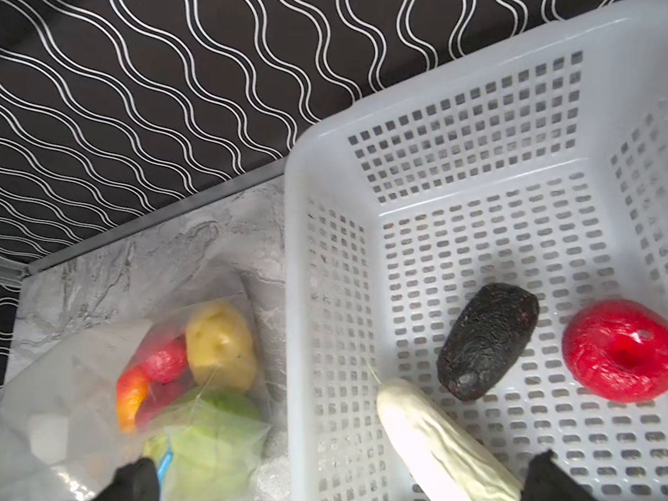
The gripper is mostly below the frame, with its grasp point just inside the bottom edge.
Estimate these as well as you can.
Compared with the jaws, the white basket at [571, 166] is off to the right.
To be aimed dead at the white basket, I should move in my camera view up.
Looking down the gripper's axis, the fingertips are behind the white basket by 23.7 cm.
